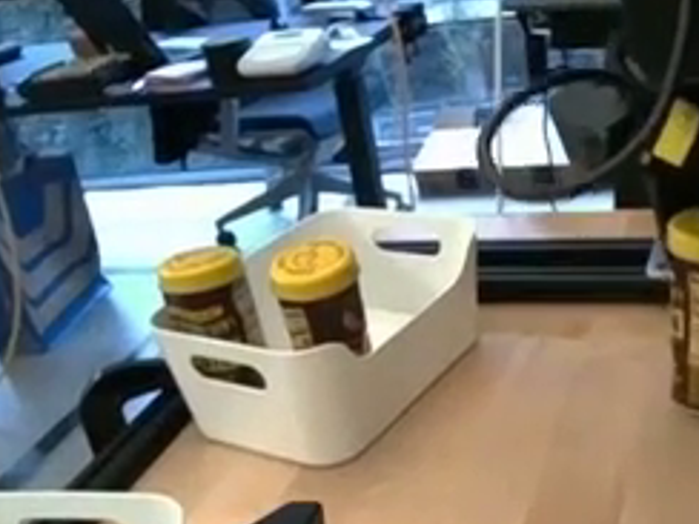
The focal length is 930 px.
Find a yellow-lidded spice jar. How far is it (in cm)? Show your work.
Position in the image: (313, 264)
Edges: (283, 305), (359, 293)
Apparent size = √((359 − 283)² + (305 − 293)²) = 77 px
Physical size ≈ 4.3 cm
Distance = focal length × physical size ÷ apparent size = 930 × 4.3 ÷ 77 = 51.9 cm
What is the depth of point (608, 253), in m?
0.698
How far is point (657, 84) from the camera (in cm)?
37.4
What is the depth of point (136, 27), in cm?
213.4
